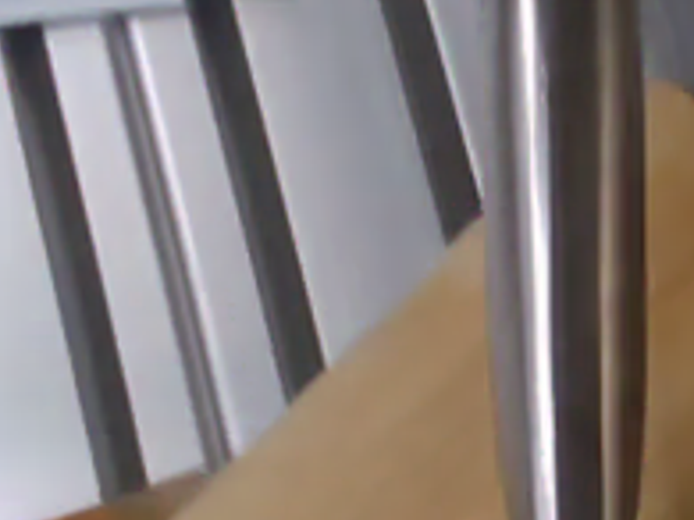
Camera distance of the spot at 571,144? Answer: 15.3 cm.
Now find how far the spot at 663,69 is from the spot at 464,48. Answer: The distance is about 4.3 cm.
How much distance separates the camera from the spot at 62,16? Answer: Around 35.6 cm.
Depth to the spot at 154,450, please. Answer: The depth is 33.6 cm.
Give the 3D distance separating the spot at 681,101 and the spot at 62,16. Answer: I'd say 13.3 cm.
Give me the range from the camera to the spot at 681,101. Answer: I'd say 31.6 cm.
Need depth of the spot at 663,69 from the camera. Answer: 34.0 cm or so.
